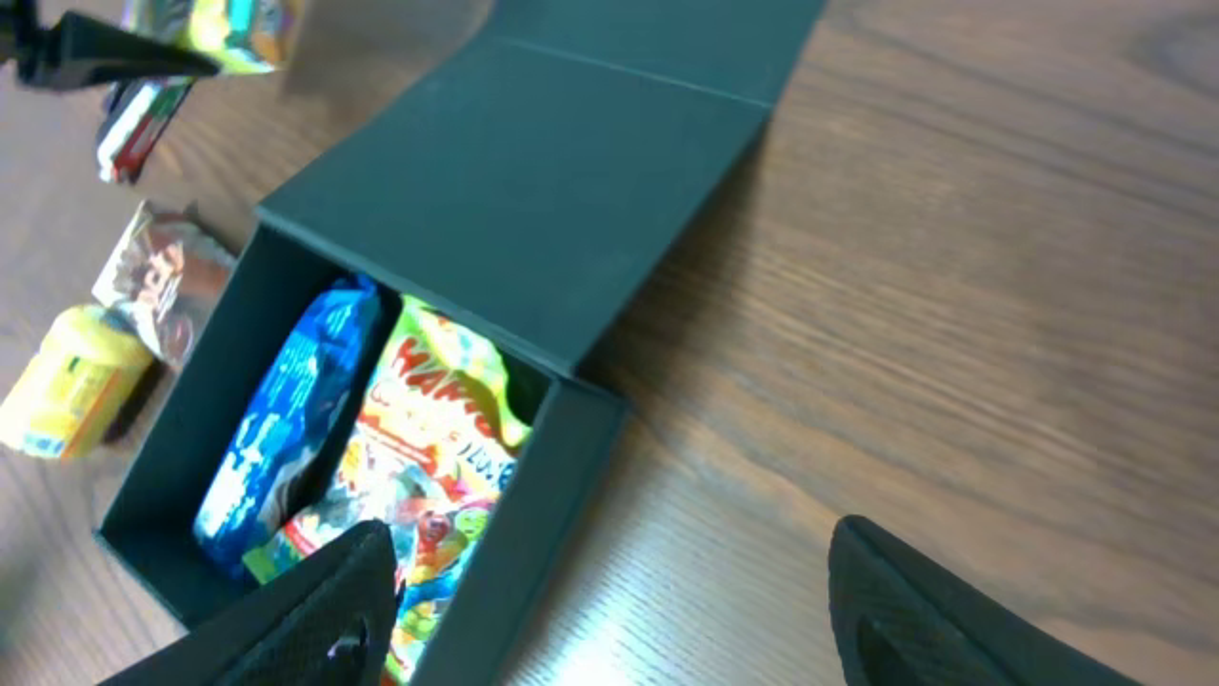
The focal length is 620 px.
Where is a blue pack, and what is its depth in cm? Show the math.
Position in the image: (298, 401)
Edge pixels: (249, 402), (324, 439)
Apparent span = √((324 − 249)² + (439 − 402)²) = 84 px
Real span ≈ 4.4 cm
Distance from the camera = focal length × real span / apparent span = 620 × 4.4 / 84 = 32.5 cm
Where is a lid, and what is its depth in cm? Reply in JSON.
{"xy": [509, 197], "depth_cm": 29.6}
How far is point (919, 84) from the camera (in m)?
0.29
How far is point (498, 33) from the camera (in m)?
0.39
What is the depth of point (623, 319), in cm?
31.9
